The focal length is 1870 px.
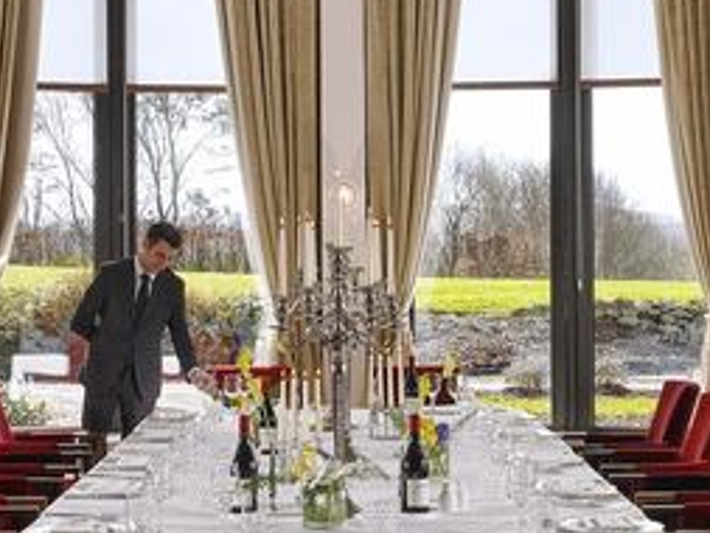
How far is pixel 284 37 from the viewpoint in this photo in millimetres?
10476

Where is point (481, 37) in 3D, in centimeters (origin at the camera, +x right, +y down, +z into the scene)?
(73, -132, 1076)

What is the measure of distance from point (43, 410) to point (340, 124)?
2342mm

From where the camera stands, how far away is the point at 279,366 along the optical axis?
33.0ft

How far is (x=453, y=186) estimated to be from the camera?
1078cm

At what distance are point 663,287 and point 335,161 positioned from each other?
1998 millimetres

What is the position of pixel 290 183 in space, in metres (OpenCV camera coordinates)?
(-0.36, -0.47, 10.49)

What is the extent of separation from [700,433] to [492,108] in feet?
10.1

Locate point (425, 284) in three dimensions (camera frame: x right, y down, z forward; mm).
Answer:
(405, 105, 10810)

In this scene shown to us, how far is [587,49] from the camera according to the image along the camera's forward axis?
1071cm

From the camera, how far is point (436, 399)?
827 centimetres

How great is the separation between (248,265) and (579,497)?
5228 mm

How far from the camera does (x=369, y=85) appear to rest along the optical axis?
34.3ft

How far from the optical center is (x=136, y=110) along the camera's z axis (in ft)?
35.3

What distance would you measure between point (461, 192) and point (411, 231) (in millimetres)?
448

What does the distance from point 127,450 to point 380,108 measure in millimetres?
3710

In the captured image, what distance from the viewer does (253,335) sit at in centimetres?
1073

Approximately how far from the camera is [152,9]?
35.3 ft
